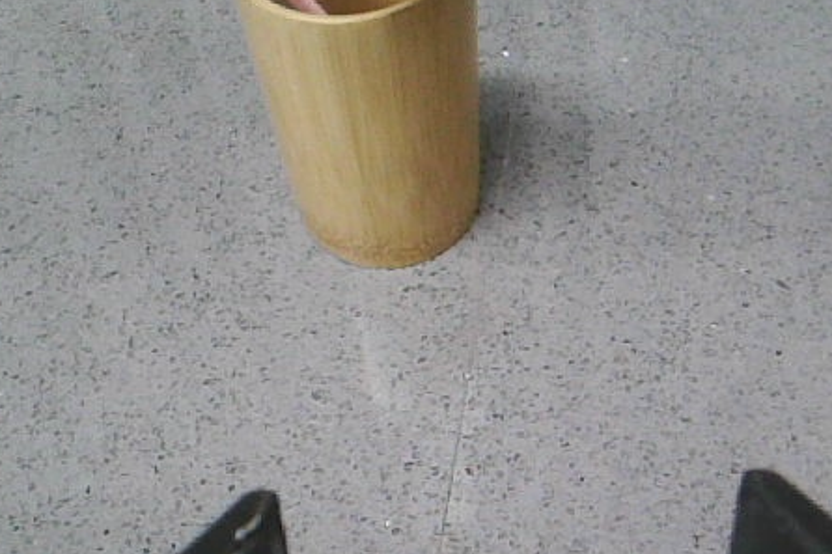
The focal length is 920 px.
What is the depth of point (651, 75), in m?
0.449
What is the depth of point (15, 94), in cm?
43.6
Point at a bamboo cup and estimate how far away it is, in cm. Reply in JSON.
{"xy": [370, 83], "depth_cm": 29.7}
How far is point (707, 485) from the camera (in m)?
0.331
